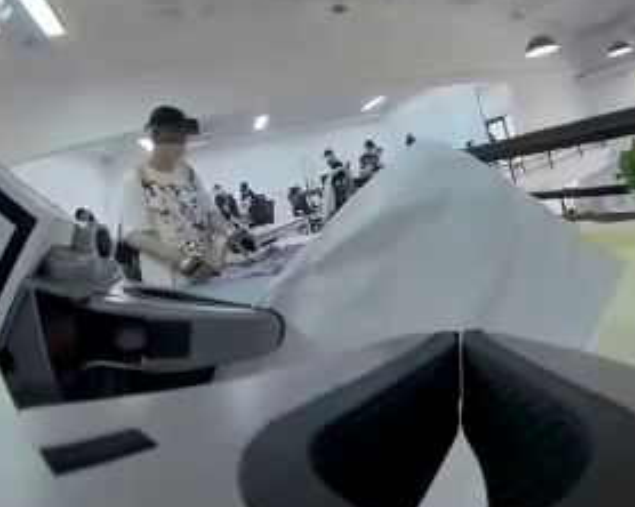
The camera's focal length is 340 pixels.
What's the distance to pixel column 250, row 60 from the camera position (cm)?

395

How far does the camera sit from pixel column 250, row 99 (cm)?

410

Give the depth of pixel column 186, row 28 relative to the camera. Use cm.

374

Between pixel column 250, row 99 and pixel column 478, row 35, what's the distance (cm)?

341

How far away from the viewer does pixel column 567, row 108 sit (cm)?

434

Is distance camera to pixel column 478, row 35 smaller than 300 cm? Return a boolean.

false

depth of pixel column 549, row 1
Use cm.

346

